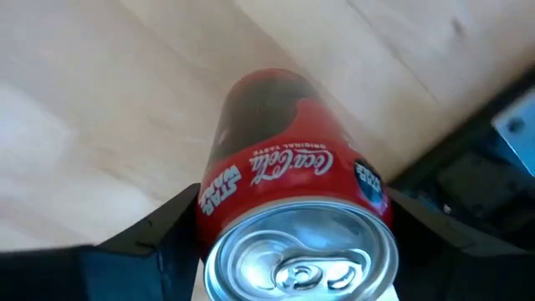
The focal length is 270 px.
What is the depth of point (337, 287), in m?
0.09
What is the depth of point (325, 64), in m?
0.18
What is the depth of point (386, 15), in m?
0.17
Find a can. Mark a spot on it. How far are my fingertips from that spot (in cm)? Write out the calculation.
Where the fingertips would meet: pixel (292, 196), depth ~ 10.9 cm
Can: pixel (298, 242), depth ~ 7.7 cm
Ahead = object depth - fingertip depth = 7.7 - 10.9 = -3.2 cm
Right of the fingertips ~ -0.2 cm
Down from the fingertips ~ 0.8 cm
Straight-line distance = sqrt(ahead**2 + right**2 + down**2) = sqrt((-3.2)**2 + (-0.2)**2 + 0.8**2) = 3.3 cm
